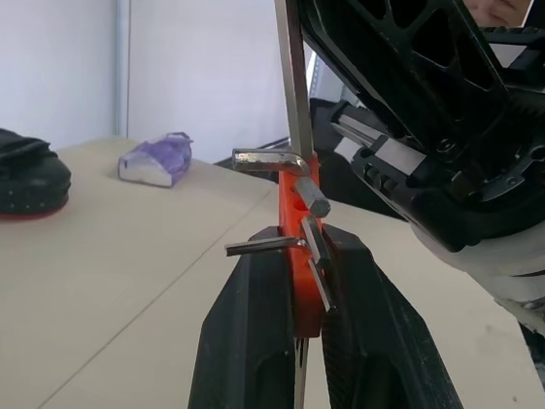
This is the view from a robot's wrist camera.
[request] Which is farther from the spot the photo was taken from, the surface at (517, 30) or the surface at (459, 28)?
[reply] the surface at (517, 30)
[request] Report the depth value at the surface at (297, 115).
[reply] about 89 mm
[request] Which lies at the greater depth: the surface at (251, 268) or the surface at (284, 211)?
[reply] the surface at (284, 211)
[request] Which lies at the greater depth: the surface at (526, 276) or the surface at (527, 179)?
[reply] the surface at (526, 276)
